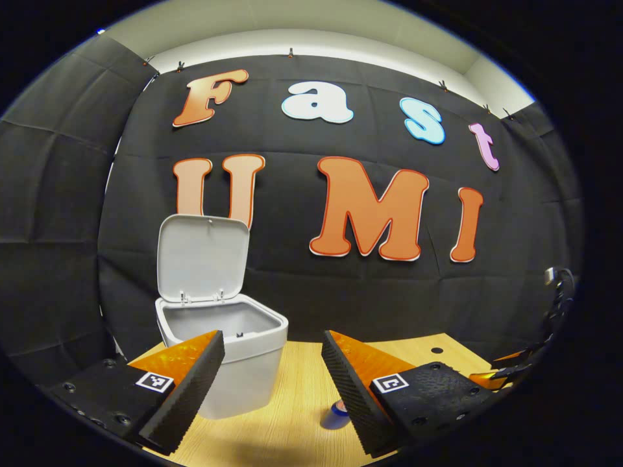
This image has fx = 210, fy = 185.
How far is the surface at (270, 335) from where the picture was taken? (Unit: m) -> 0.290
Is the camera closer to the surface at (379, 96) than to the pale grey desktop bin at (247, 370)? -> no
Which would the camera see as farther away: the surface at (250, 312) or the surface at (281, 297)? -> surface at (281, 297)
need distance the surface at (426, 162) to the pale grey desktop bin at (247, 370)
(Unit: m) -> 0.822
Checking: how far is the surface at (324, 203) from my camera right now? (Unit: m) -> 0.600
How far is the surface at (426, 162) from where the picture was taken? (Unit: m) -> 0.617
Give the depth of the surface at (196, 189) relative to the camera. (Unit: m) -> 0.580
